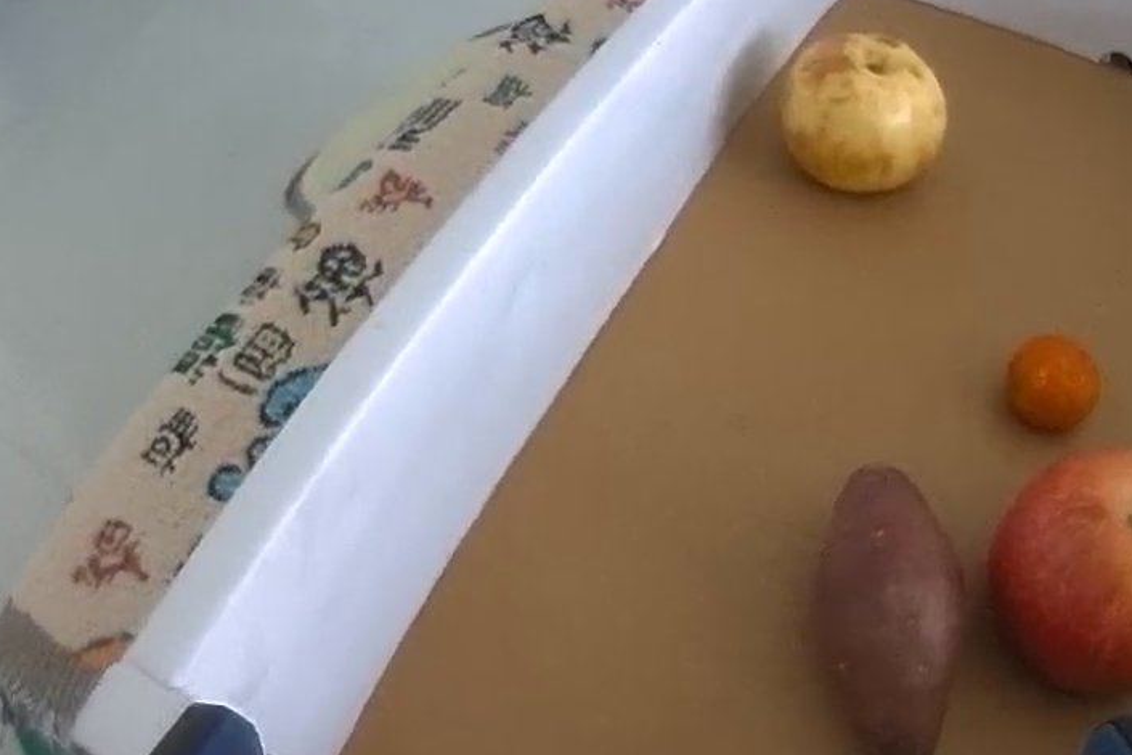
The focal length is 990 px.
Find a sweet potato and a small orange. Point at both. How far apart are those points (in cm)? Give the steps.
Sweet potato: pixel (890, 619), depth ≈ 24.2 cm
Small orange: pixel (1054, 384), depth ≈ 29.7 cm
Difference across the image ≈ 9.1 cm
Depth difference = 29.7 - 24.2 = 5.5 cm
Straight-line distance = √(difference across the image² + depth difference²) = √(9.1² + 5.5²) = 10.6 cm
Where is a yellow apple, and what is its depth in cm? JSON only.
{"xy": [863, 114], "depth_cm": 33.8}
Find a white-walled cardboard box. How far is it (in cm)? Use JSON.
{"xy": [517, 272], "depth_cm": 25.0}
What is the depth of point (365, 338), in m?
0.21
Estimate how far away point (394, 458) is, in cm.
22.6
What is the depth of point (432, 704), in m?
0.26
